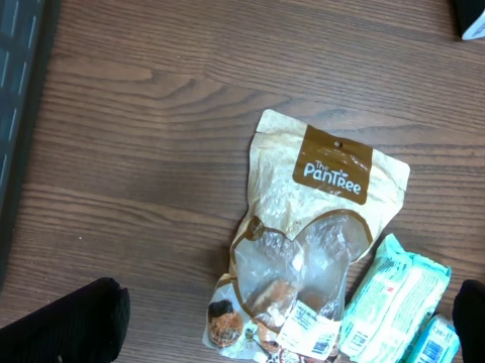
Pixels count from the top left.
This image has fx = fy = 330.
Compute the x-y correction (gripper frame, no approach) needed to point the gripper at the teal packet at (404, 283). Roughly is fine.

11 cm right; 14 cm down

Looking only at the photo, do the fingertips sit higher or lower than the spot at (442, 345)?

higher

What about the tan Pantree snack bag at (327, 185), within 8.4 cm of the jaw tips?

no

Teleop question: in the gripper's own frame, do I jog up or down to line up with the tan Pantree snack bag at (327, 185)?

down

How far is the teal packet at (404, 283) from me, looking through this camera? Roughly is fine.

30 cm

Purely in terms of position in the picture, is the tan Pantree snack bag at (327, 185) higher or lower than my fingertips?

higher

